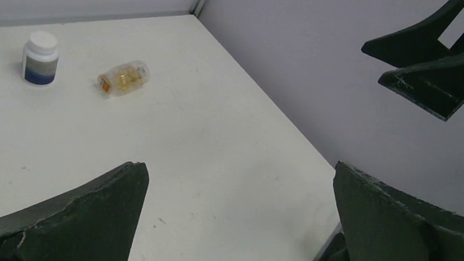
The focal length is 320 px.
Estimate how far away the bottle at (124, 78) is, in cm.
61.6
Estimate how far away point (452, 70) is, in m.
0.311
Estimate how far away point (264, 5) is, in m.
0.885
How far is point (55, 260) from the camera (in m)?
0.078
